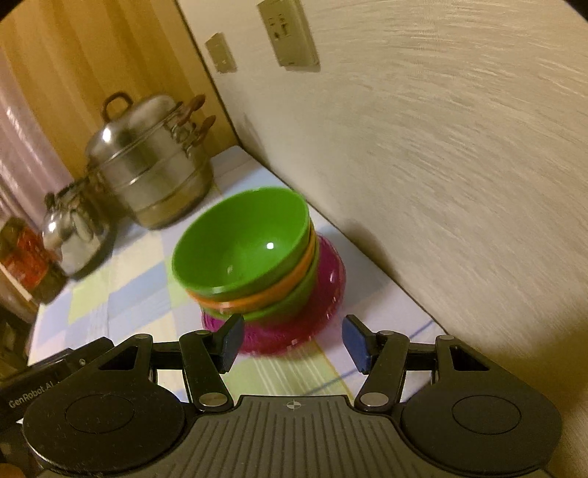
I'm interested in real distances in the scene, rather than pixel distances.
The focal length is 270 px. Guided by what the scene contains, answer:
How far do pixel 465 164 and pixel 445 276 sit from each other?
0.13m

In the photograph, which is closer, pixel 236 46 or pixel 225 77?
pixel 236 46

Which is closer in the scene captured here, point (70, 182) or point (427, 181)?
point (427, 181)

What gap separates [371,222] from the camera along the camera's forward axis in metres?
0.34

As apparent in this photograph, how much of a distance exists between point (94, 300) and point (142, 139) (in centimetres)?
40.3

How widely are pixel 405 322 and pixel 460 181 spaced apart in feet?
0.63

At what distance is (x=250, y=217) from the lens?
35.1 cm

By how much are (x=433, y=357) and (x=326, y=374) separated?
0.24 metres

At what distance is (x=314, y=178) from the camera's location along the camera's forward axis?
44.6 cm

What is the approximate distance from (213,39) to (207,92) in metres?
0.29

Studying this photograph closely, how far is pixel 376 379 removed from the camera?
0.213ft

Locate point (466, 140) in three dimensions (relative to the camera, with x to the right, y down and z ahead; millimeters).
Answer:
(116, -75, 145)

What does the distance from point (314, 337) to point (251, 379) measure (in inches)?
3.78

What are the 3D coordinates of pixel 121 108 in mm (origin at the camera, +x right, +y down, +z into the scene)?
(-493, -416, 600)

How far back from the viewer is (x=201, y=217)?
1.074ft

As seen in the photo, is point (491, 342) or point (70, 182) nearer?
point (491, 342)

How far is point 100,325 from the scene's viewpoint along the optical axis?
0.48 meters

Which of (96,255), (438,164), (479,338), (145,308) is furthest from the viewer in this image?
(96,255)

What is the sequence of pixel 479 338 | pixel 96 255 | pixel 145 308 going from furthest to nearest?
pixel 96 255 > pixel 145 308 > pixel 479 338

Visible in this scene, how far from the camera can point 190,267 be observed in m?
0.30

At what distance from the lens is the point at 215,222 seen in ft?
1.11

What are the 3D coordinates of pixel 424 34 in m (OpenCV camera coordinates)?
(0.082, -0.136, 0.115)

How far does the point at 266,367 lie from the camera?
0.32 m
